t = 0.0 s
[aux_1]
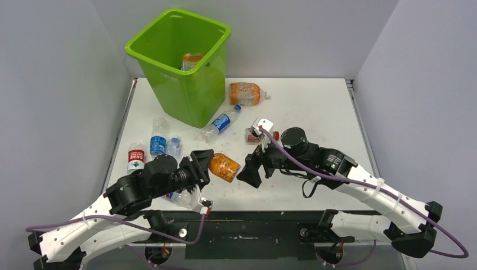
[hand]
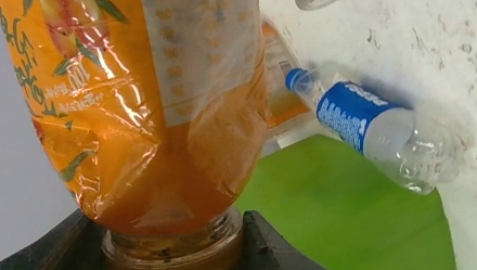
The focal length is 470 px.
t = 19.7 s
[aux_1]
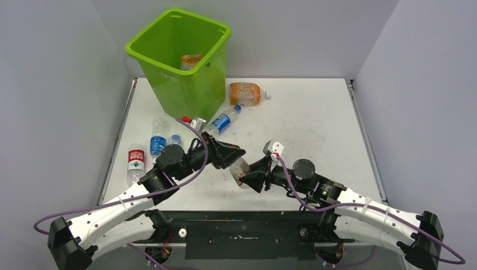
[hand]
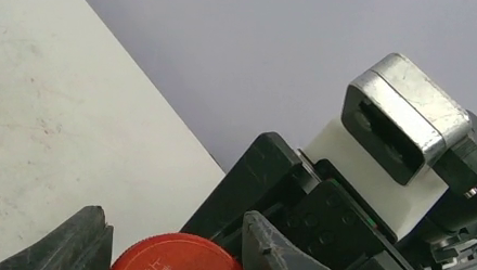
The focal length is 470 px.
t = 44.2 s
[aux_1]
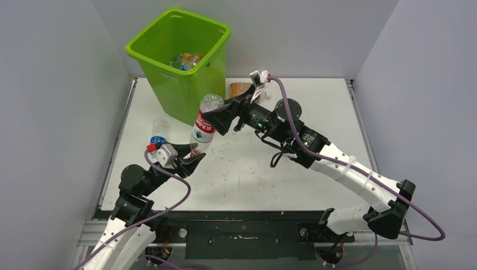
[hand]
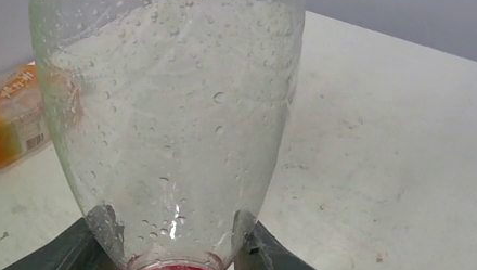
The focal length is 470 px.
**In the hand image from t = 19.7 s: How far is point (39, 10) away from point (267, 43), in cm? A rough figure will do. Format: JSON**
{"answer_cm": 34}

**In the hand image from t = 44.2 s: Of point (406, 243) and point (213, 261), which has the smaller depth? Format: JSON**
{"answer": "point (213, 261)"}

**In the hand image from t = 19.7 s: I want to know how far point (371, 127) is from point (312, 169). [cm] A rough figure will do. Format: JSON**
{"answer_cm": 4}

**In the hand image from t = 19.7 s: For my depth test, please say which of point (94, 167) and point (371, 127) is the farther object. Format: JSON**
{"answer": "point (94, 167)"}

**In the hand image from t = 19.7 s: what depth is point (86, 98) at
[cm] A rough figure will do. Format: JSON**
{"answer_cm": 61}

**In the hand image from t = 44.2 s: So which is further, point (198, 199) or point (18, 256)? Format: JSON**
{"answer": "point (18, 256)"}

